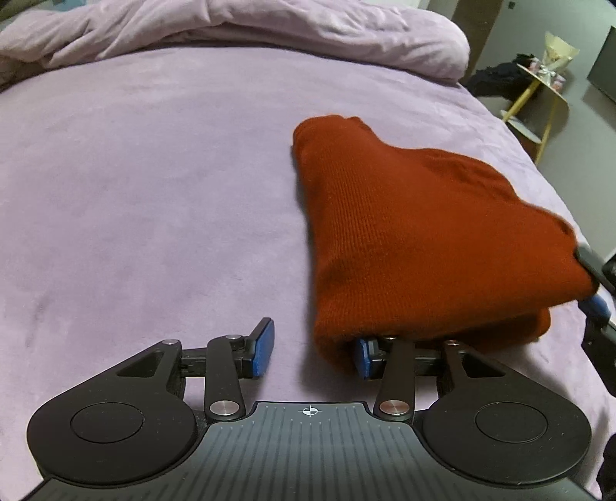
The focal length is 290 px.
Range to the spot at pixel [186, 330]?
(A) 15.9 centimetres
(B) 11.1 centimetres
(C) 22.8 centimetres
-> (A)
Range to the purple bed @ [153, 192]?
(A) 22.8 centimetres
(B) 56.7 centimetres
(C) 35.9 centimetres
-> (A)
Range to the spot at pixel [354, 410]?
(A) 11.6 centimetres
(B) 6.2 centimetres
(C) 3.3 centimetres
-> (B)
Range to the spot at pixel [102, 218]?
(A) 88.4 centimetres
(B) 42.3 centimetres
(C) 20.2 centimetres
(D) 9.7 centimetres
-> (C)
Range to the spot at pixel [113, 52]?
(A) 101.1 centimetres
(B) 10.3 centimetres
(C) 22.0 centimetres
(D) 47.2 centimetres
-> (D)
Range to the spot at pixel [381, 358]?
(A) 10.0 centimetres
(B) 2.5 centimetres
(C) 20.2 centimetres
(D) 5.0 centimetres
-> (A)
